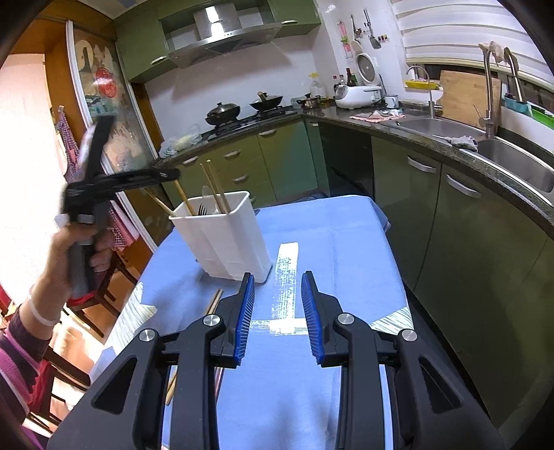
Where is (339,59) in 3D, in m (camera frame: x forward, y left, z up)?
(1.336, -0.549, 1.448)

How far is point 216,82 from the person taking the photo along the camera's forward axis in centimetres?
164.9

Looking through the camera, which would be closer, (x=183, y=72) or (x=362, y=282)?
(x=362, y=282)

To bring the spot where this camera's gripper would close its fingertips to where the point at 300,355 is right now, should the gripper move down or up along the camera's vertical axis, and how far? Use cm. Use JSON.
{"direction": "down", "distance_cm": 13.5}

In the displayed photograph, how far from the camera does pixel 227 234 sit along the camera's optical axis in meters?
0.308

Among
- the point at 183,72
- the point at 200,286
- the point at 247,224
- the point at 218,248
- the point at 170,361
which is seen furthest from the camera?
the point at 183,72

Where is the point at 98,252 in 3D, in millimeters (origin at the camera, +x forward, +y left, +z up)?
(189, 212, -28)

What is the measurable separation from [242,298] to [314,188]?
6.222 ft

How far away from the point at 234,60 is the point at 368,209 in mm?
2008

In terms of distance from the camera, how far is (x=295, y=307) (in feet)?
1.042

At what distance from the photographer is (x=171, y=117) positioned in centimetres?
172.0

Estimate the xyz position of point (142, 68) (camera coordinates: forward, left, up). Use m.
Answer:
(1.116, 1.094, 1.316)

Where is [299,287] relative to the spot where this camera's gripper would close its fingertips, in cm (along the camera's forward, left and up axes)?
(21.7, -4.0, -6.3)

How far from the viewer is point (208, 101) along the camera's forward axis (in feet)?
5.685

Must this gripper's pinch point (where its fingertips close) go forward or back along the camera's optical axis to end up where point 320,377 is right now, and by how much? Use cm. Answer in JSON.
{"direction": "forward", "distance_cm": 8.7}

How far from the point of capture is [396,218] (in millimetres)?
848

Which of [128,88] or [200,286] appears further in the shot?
[128,88]

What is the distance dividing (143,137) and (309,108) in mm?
1444

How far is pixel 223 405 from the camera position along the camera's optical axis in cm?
20.6

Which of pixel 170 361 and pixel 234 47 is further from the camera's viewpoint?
pixel 234 47

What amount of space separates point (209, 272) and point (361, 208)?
1.195 ft

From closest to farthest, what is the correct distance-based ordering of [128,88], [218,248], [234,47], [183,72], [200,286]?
[218,248]
[200,286]
[128,88]
[234,47]
[183,72]

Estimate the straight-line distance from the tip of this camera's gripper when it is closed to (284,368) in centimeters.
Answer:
18.7

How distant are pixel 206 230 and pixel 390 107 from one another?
137.1cm

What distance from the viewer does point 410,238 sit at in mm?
778

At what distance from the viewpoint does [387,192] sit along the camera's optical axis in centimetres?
85.0

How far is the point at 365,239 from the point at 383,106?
4.014 ft
